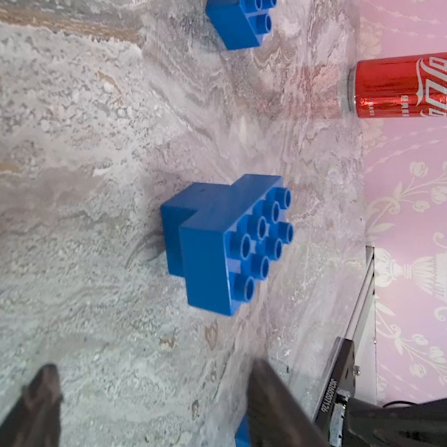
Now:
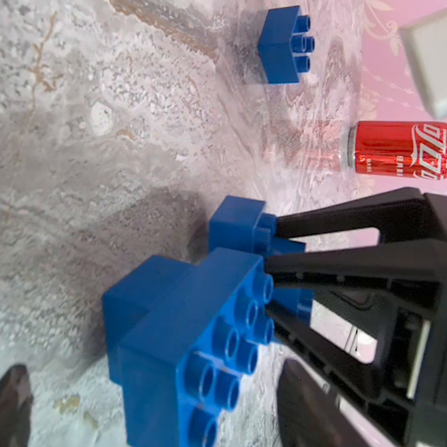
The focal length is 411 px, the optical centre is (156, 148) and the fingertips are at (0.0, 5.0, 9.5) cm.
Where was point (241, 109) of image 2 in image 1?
[189, 91]
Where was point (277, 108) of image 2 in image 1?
[243, 75]
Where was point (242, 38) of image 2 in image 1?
[180, 6]
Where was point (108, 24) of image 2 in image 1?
out of view
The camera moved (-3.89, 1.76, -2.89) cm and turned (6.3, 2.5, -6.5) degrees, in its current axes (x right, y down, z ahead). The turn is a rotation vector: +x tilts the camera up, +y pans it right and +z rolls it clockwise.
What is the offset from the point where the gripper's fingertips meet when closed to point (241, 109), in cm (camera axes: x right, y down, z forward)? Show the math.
Match in image 1: (189, 91)
Lens distortion: small
Corrected for the turn = (189, 91) rotated by (-6.3, -2.5, 6.5) degrees = (174, 140)
Disparity in x = 174 - 241 = -67 px
Pixels from centre = 174 - 156 = 18 px
Depth = (focal length · move right - pixels from centre · move ahead) / disparity = (411 · (-3.89) - 18 · (-2.89)) / (-67) = (-1598.79 - (-52.02)) / (-67) = -1546.77 / (-67) = 23.1 cm
Right of the camera ≈ 4.8 cm
Down from the camera ≈ -2.0 cm
Offset = (right, down, depth) - fingertips = (4.8, -2.0, 23.1) - (0.0, 5.0, 9.5) = (4.8, -7.0, 13.6) cm
Between the fingers? no
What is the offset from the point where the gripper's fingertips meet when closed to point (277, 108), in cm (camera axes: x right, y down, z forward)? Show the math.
Match in image 1: (243, 75)
Lens distortion: small
Corrected for the turn = (243, 75) rotated by (-6.3, -2.5, 6.5) degrees = (229, 130)
Disparity in x = 229 - 277 = -48 px
Pixels from centre = 229 - 156 = 73 px
Depth = (focal length · move right - pixels from centre · move ahead) / disparity = (411 · (-3.89) - 73 · (-2.89)) / (-48) = (-1598.79 - (-210.97)) / (-48) = -1387.82 / (-48) = 28.9 cm
Right of the camera = (x - centre x) · depth / focal length = (277 - 156) · 28.9 / 411 = 8.5 cm
Down from the camera = (y - centre y) · depth / focal length = (108 - 148) · 28.9 / 411 = -2.8 cm
Offset = (right, down, depth) - fingertips = (8.5, -2.8, 28.9) - (0.0, 5.0, 9.5) = (8.5, -7.8, 19.4) cm
Between the fingers? no
